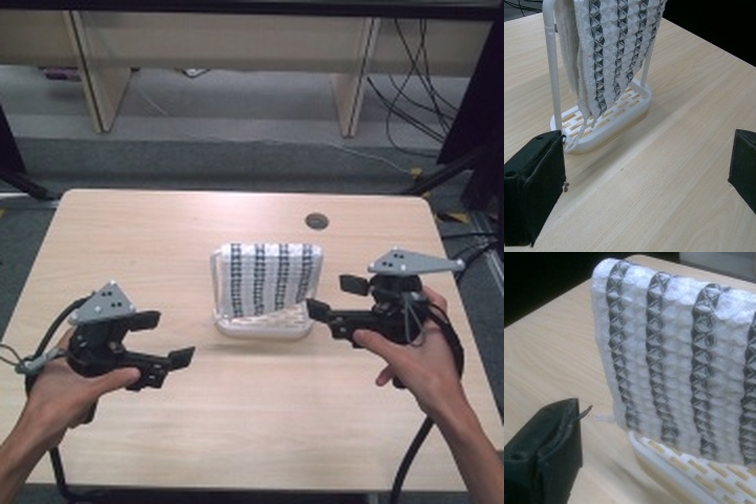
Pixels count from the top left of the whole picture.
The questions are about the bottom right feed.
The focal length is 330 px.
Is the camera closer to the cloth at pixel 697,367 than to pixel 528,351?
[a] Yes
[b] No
a
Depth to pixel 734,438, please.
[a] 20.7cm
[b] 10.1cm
a
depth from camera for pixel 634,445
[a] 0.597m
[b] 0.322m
b
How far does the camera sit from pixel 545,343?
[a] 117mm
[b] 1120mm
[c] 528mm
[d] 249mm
c
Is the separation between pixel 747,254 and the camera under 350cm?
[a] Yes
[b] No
a
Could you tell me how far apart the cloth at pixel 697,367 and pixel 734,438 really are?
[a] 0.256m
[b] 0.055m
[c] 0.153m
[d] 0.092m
b
